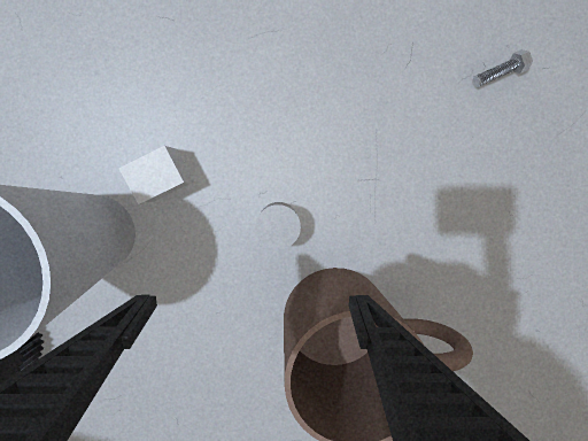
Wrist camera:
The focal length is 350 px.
the mug at (x=338, y=361) minus the block at (x=156, y=175) depth: 0.043 meters
measured depth of the cup at (x=64, y=252): 0.153 meters
estimated depth of the spot at pixel (x=222, y=232): 0.251 meters
the bolt at (x=513, y=64) depth (from camera): 0.234 meters
viewer distance to the cylinder at (x=278, y=225): 0.226 meters
